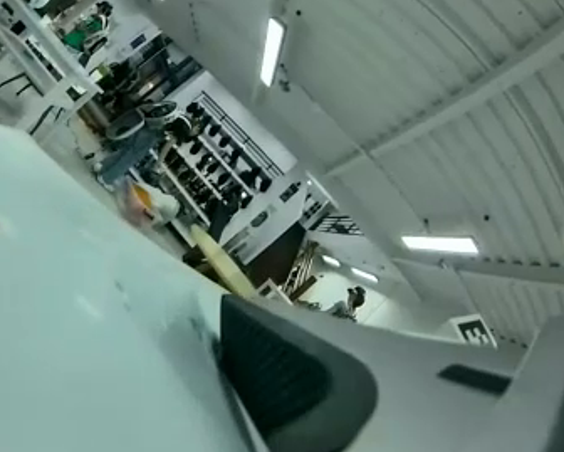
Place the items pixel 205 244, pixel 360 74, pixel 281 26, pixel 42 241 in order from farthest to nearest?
pixel 360 74
pixel 281 26
pixel 205 244
pixel 42 241

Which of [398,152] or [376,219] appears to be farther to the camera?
[376,219]

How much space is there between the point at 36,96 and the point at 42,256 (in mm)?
3311

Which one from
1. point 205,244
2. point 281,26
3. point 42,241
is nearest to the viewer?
point 42,241

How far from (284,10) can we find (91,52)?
2.703 m

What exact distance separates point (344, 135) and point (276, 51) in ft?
5.130

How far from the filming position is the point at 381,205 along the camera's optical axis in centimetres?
428.1

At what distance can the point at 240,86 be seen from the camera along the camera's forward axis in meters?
4.090

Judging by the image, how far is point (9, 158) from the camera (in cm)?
22.1

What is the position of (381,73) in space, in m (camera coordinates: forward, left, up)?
(2.254, -1.059, 1.413)

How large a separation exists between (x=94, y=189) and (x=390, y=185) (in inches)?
148.92

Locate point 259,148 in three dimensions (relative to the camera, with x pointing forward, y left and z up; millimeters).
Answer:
(4446, 367, 1382)

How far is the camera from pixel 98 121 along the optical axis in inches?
135.32

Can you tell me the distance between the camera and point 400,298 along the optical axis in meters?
5.521

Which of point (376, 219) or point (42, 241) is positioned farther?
point (376, 219)

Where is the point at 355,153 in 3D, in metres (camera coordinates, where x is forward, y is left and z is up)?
(3.688, -1.087, 1.005)

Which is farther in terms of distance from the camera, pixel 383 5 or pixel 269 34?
pixel 269 34

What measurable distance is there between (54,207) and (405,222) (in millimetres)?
4431

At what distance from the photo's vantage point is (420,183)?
3124 mm

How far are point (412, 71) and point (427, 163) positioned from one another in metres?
1.095

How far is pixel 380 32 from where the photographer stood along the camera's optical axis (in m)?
1.870

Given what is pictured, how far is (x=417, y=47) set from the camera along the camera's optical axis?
5.823 feet

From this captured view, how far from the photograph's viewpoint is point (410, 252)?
4530mm
